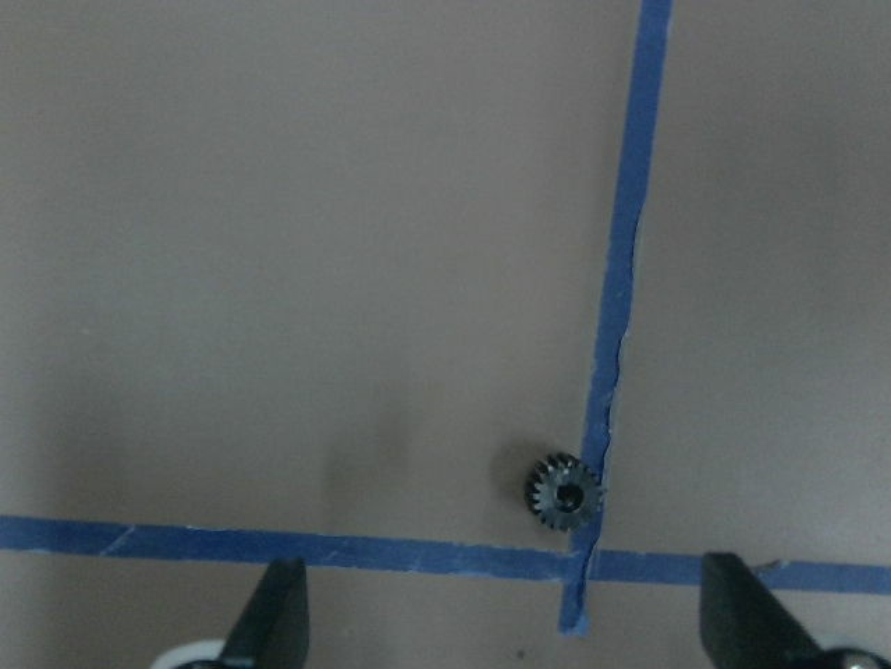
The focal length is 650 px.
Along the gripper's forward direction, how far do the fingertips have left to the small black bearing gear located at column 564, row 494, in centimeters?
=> 3.9 cm
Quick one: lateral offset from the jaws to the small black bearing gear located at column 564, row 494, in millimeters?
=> right by 23 mm
